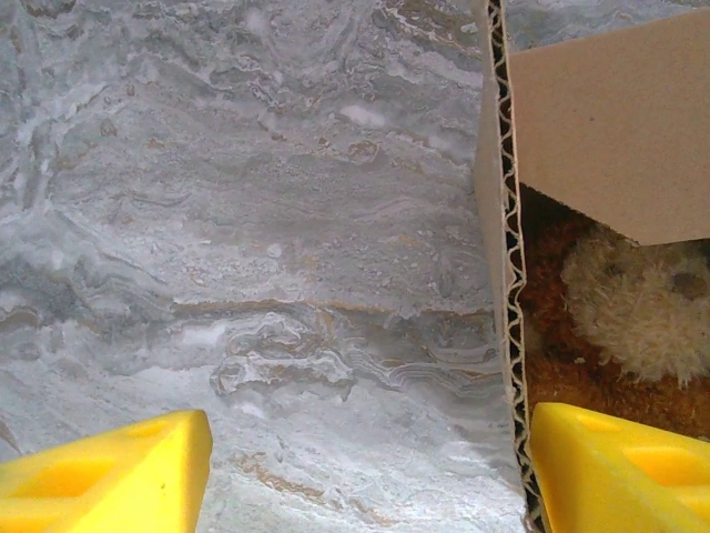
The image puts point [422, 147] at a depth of 30.2 cm.
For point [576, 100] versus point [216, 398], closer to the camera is point [576, 100].
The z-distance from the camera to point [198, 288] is 32.1 cm.
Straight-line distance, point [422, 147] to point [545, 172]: 17.8 cm.
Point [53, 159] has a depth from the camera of 34.2 cm.
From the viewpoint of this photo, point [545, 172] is 13.3 cm away.
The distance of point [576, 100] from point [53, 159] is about 37.7 cm.
